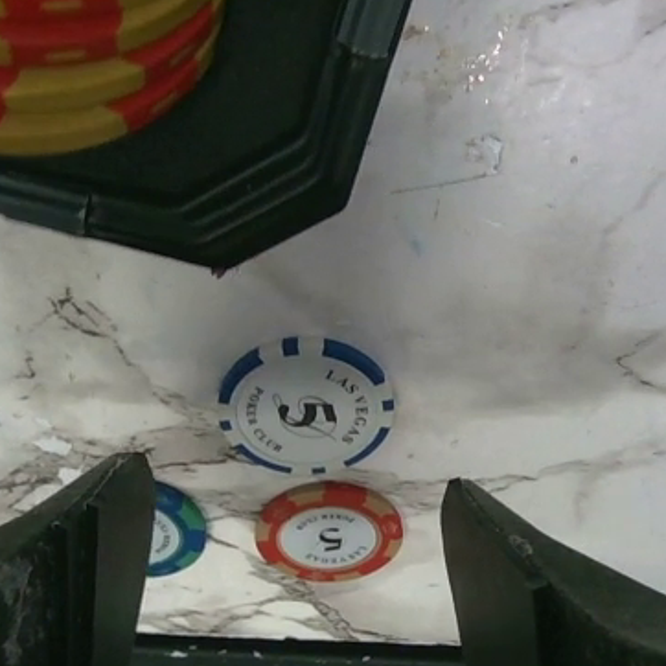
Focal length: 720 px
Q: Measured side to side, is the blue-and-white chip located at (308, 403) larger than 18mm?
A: yes
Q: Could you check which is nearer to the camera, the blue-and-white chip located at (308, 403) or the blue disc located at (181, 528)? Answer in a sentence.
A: Pretty sure it's the blue-and-white chip.
